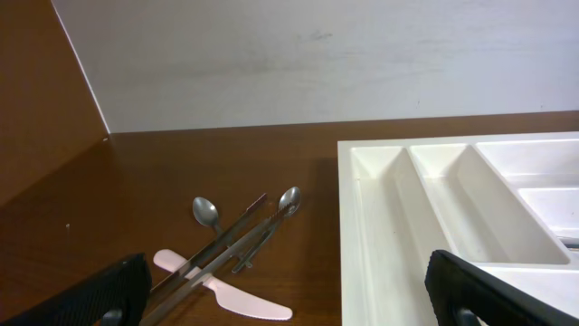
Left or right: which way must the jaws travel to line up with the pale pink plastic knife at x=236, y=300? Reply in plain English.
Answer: To center on the pale pink plastic knife at x=236, y=300, the arm must translate left.
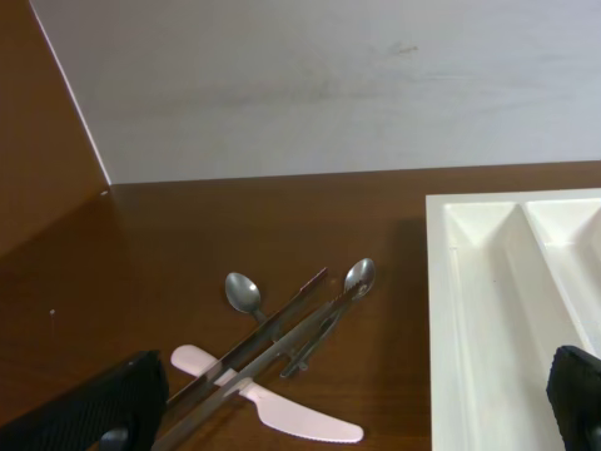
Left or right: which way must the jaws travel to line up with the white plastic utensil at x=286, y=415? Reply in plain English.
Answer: To center on the white plastic utensil at x=286, y=415, the arm must translate left.
